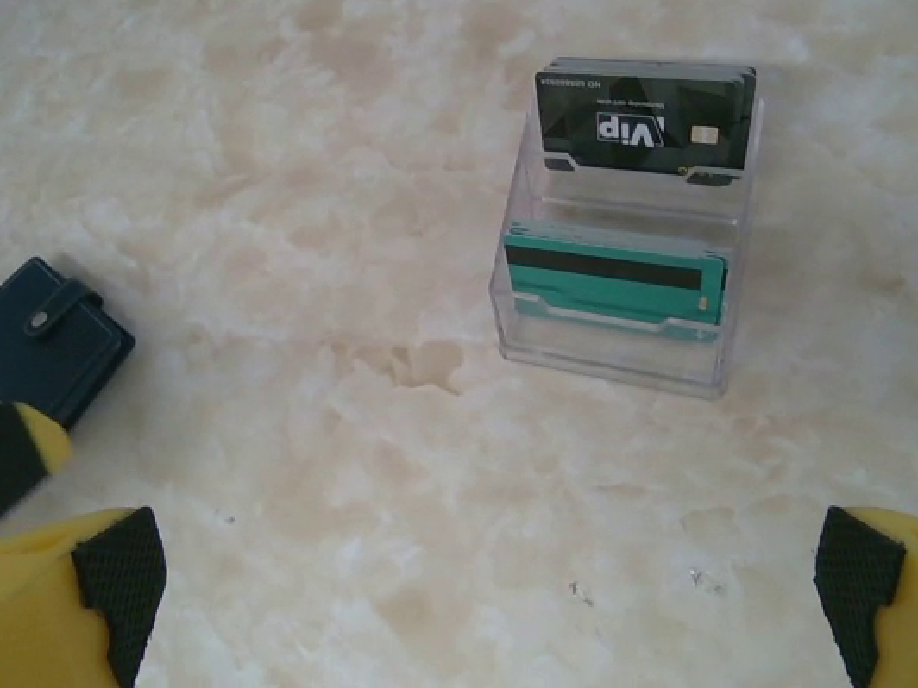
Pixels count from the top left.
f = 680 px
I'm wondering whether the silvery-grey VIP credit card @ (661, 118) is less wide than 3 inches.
Yes.
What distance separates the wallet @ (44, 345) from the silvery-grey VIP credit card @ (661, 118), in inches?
14.6 inches.
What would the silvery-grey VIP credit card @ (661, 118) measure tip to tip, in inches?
3.6 inches.
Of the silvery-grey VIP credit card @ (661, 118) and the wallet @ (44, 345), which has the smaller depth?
The silvery-grey VIP credit card.
